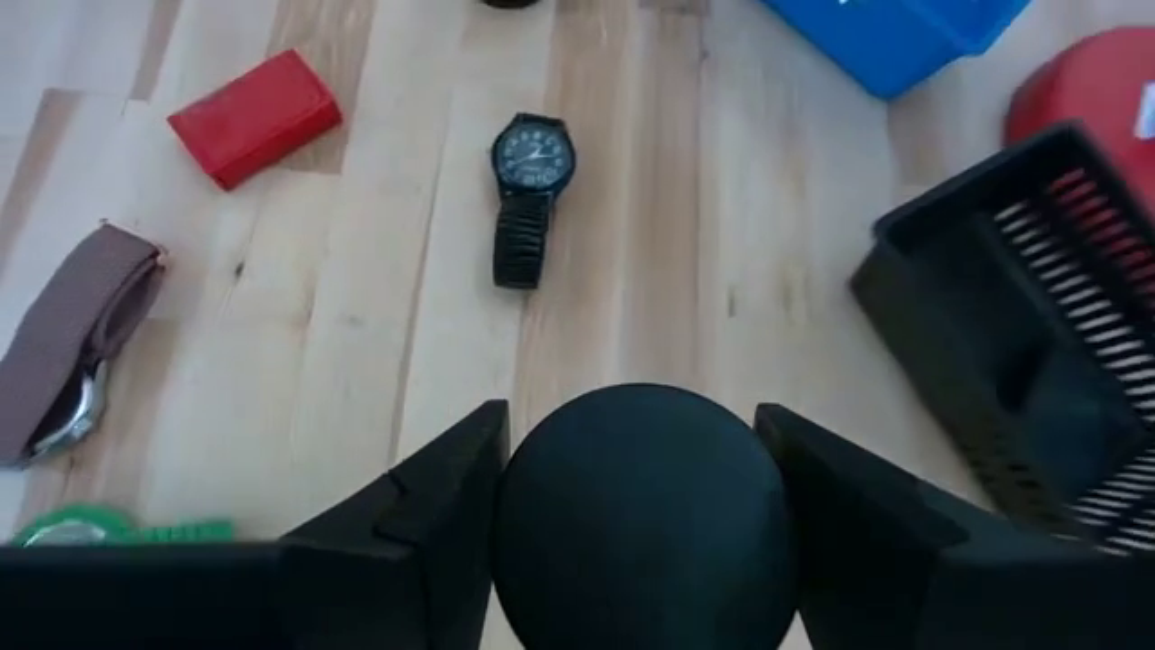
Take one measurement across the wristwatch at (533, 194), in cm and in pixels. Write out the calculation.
Actual size ≈ 7.9 cm
Edges: (533, 114), (533, 287)
Size in pixels = 287 − 114 = 173 px
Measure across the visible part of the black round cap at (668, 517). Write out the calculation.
Actual size ≈ 4.1 cm
Edges: (497, 517), (791, 517)
Size in pixels = 791 − 497 = 294 px
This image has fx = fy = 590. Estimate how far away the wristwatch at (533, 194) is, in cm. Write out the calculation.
Distance from the camera = focal length × actual size ÷ size in pixels = 590 × 7.9 ÷ 173 = 26.9 cm
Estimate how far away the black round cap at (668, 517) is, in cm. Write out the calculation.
Distance from the camera = focal length × actual size ÷ size in pixels = 590 × 4.1 ÷ 294 = 8.2 cm
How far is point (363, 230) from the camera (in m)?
0.258
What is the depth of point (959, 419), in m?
0.246
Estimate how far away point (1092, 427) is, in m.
0.254
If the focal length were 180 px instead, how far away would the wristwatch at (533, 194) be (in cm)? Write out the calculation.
Distance from the camera = focal length × actual size ÷ size in pixels = 180 × 7.9 ÷ 173 = 8.2 cm
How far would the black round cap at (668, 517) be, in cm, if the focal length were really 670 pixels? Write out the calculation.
Distance from the camera = focal length × actual size ÷ size in pixels = 670 × 4.1 ÷ 294 = 9.3 cm
